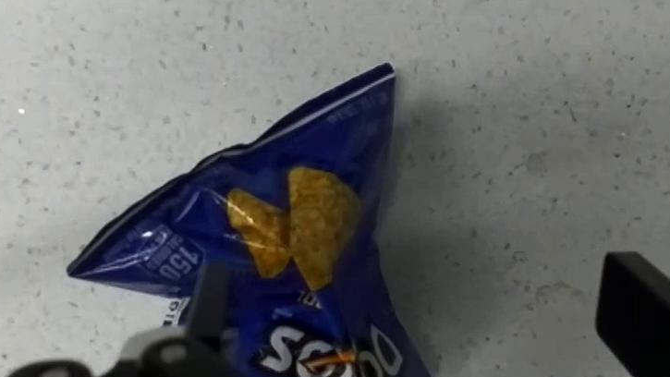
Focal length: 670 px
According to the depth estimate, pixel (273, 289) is 23 centimetres from the camera.
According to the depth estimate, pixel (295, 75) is 27 centimetres from the camera.
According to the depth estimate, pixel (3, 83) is 26 centimetres from the camera.
